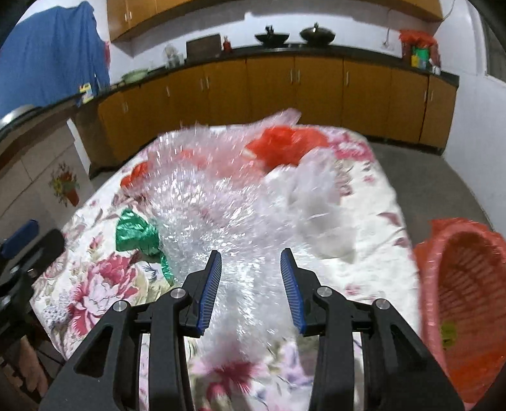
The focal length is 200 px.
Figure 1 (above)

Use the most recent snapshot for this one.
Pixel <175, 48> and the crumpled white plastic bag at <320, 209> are 2.3 meters apart.
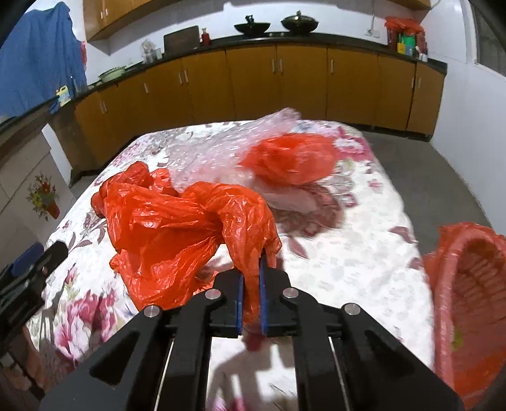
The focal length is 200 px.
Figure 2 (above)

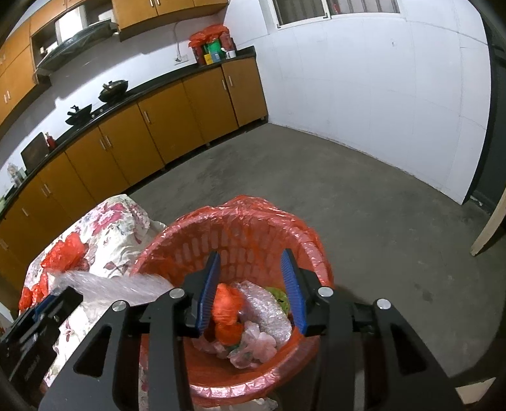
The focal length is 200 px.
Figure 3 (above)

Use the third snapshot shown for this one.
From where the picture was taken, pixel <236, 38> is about 1.5 meters away.
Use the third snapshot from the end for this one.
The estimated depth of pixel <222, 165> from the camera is 0.2 meters.
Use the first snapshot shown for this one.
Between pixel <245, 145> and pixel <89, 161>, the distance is 2.3 meters.
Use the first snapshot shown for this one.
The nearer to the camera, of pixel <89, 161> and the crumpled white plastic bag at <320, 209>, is the crumpled white plastic bag at <320, 209>.
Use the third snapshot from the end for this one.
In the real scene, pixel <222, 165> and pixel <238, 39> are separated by 2.1 meters, point to point.
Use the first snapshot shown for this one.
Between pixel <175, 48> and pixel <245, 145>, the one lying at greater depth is pixel <175, 48>.
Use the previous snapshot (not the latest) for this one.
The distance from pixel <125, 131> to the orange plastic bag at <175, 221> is 2.1 meters.
